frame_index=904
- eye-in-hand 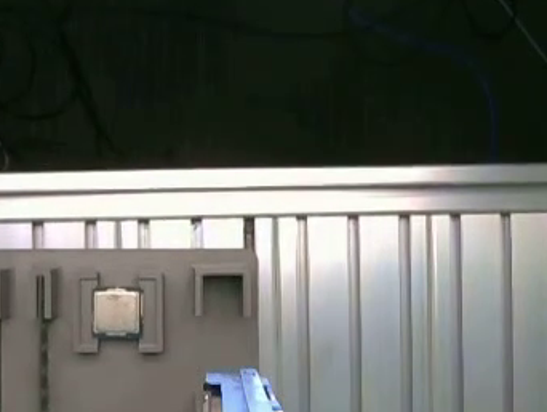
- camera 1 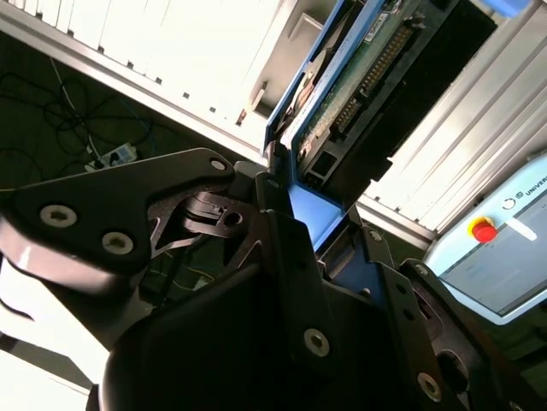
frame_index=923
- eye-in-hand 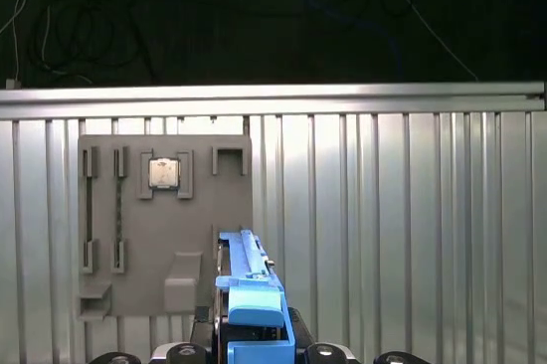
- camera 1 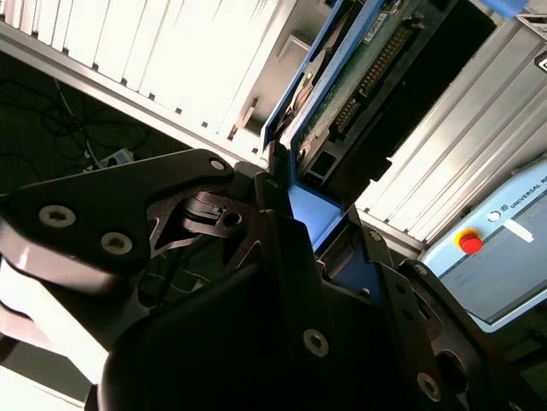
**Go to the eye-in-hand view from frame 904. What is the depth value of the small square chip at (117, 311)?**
0.455 m

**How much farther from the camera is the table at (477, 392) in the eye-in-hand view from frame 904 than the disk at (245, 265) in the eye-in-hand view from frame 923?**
0.317 m

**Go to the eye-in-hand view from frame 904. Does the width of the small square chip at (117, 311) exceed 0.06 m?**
no

